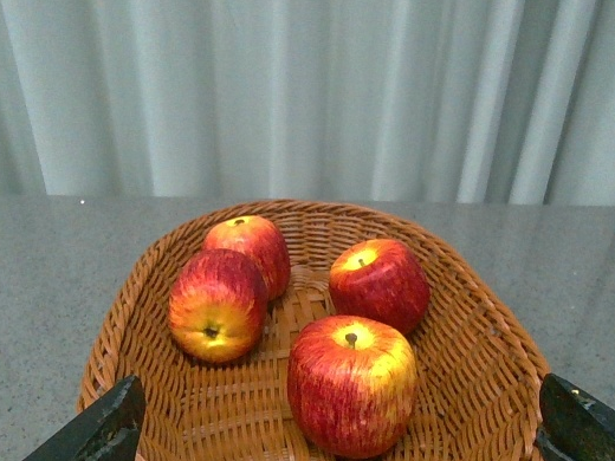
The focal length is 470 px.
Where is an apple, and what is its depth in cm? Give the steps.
Pixel: (351, 384)
Edge pixels: (336, 455), (363, 318)
Size in the image = √((363 - 336)² + (455 - 318)²) = 140 px
Actual size ≈ 7.3 cm
Distance from the camera = focal length × actual size / size in the image = 470 × 7.3 / 140 = 24.5 cm
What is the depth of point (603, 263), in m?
0.50
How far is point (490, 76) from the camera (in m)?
0.58
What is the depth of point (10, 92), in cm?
62.9
